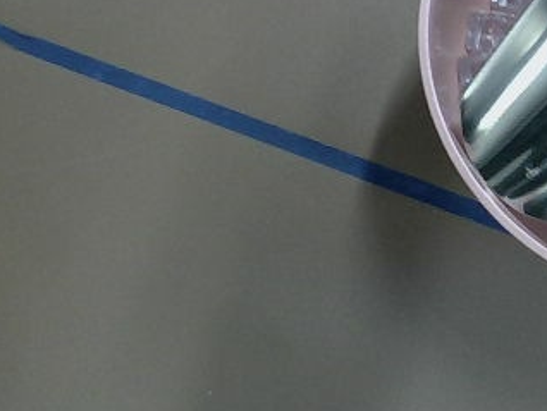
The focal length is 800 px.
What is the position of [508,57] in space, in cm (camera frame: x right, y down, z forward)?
(9.5, -6.0, 31.1)

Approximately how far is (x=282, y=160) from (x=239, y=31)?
0.229ft

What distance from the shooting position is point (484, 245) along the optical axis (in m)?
0.38

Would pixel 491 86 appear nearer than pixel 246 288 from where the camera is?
Yes

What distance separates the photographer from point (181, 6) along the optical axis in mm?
409

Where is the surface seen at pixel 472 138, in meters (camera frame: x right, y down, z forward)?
(0.082, -0.027, 0.320)

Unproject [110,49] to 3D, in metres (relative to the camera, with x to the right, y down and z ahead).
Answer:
(-0.082, -0.080, 0.413)

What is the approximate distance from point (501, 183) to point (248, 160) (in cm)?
13.1

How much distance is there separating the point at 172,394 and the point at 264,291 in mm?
64

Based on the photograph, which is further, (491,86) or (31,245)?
(31,245)

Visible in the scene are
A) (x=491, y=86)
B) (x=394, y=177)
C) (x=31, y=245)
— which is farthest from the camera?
(x=31, y=245)

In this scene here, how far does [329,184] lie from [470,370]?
0.11m

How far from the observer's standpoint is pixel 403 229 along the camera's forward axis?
0.38m

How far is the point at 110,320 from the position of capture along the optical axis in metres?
0.40

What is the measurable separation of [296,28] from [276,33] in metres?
0.01

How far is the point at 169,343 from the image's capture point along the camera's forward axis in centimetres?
39.8

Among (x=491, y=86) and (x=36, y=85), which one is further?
(x=36, y=85)

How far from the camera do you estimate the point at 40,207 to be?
0.41 metres

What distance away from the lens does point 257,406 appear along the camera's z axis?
0.39 meters

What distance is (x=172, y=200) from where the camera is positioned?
0.40 m

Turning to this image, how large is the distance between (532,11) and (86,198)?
0.23 meters

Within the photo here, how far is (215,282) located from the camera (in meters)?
0.40

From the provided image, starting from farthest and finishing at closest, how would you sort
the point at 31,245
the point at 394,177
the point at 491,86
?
the point at 31,245 → the point at 394,177 → the point at 491,86
